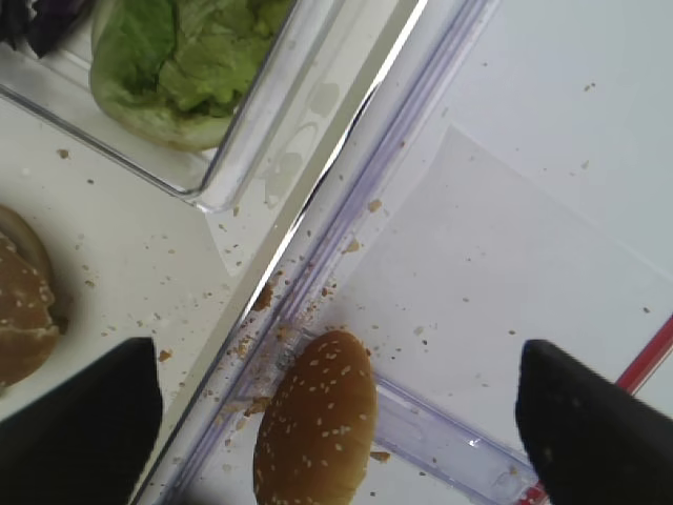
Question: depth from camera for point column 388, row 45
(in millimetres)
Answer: approx. 224 mm

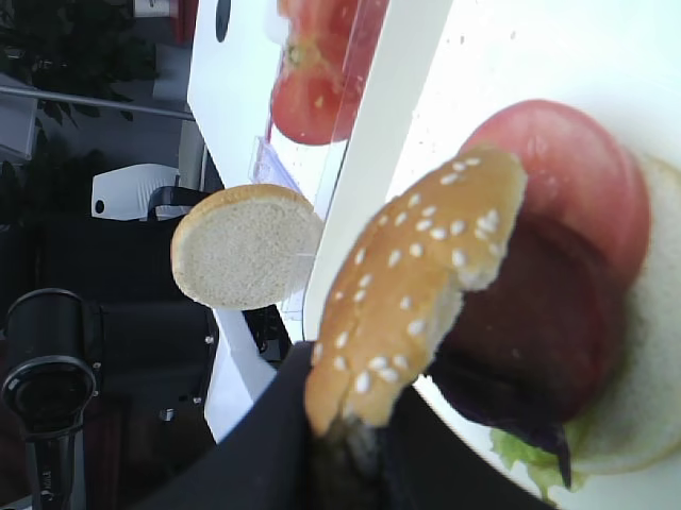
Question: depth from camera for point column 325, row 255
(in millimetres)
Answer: approx. 263 mm

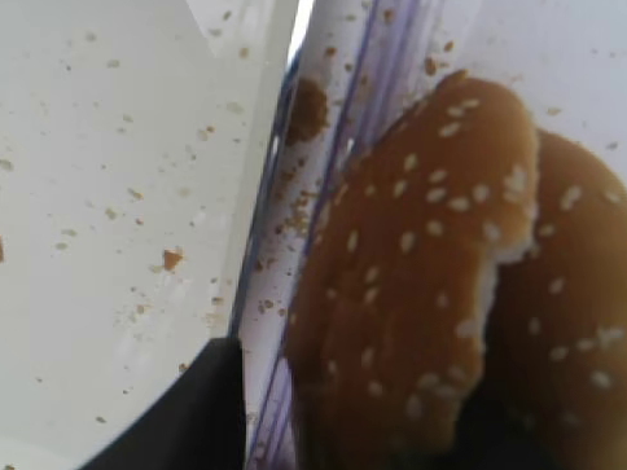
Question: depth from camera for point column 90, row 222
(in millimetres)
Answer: approx. 182 mm

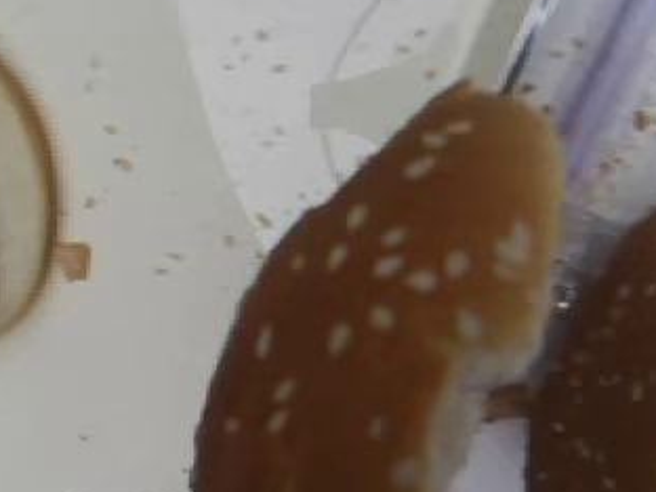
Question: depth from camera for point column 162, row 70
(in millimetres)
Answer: approx. 240 mm

